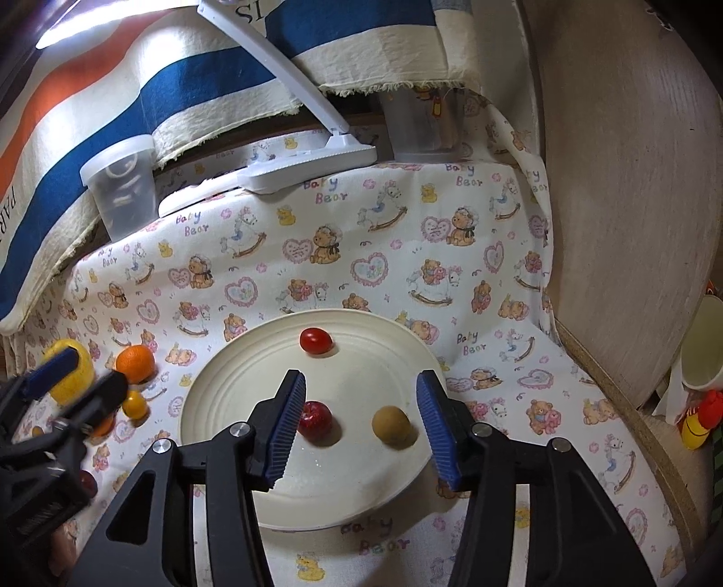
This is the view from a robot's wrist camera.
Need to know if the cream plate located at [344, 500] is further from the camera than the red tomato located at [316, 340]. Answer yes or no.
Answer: No.
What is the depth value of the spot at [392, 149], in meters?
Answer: ~0.264 m.
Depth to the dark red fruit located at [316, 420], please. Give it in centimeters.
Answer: ~16.3 cm.
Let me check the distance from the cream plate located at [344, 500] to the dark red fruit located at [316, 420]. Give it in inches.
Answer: ~2.2 in.
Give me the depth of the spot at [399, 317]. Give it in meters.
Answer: ~0.274 m.
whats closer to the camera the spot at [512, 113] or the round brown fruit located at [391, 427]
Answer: The round brown fruit located at [391, 427].
